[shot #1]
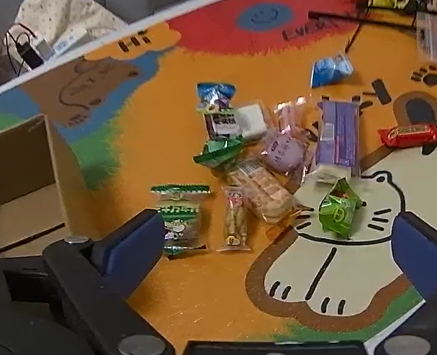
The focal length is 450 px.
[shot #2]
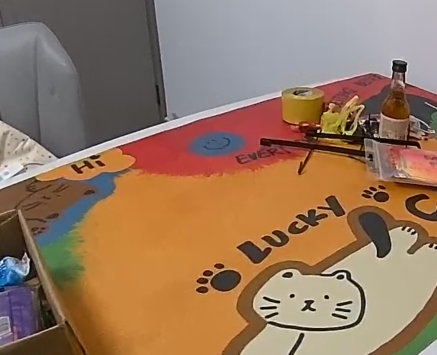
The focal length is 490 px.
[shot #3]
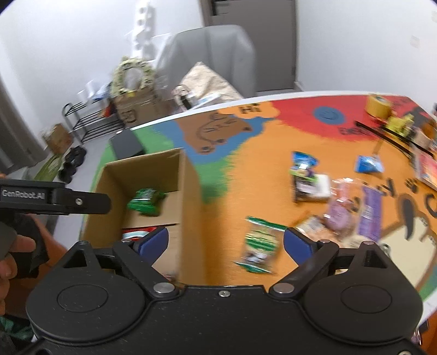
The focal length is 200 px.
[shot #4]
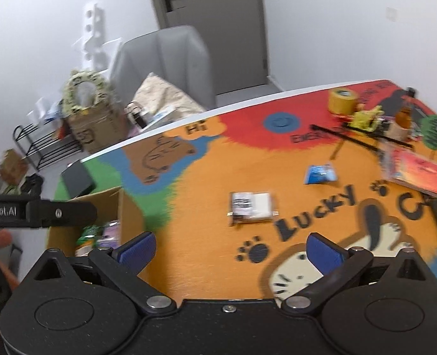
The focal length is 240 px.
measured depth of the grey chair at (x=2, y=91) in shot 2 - 128.4cm
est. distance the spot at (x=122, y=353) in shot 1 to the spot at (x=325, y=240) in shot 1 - 39.7cm
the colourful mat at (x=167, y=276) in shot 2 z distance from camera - 56.5cm
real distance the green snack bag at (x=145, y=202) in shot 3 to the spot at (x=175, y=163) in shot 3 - 8.5cm
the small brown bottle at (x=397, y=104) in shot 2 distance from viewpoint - 79.9cm
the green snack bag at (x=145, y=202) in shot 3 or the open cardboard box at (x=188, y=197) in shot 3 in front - the open cardboard box
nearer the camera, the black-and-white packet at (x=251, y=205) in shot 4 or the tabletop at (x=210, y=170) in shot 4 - the black-and-white packet
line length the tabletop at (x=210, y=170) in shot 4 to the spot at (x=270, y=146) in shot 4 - 14.7cm
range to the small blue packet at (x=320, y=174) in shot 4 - 41.5cm
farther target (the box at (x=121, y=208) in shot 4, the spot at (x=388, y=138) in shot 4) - the spot at (x=388, y=138) in shot 4
